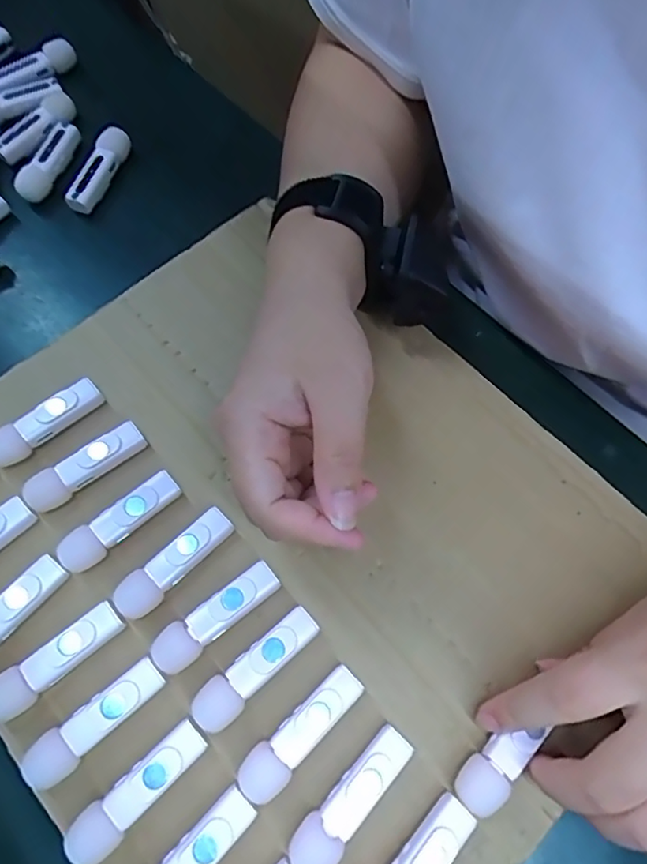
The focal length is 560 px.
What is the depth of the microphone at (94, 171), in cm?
37.0
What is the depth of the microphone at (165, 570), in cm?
27.5
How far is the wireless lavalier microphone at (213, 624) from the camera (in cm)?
26.3
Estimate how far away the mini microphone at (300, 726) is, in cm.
24.7
